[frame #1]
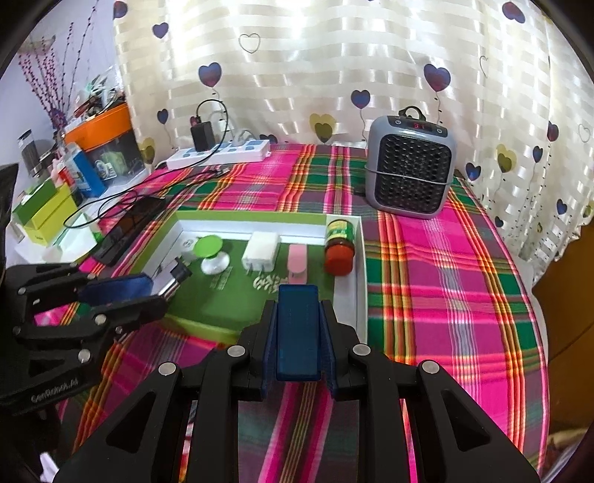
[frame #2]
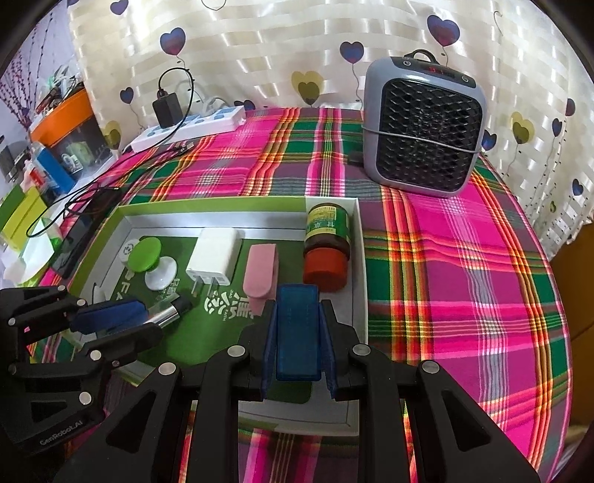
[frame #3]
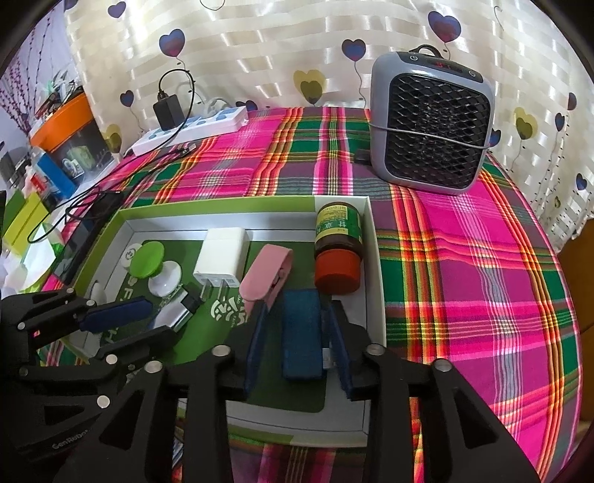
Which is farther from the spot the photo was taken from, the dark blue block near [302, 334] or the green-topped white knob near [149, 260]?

The green-topped white knob is farther.

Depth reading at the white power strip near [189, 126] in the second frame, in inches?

That's 13.2 inches.

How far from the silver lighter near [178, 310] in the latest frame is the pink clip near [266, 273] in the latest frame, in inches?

Roughly 2.6 inches in a straight line.

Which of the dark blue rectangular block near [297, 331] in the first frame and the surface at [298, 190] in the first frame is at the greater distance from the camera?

My answer is the surface at [298, 190] in the first frame.

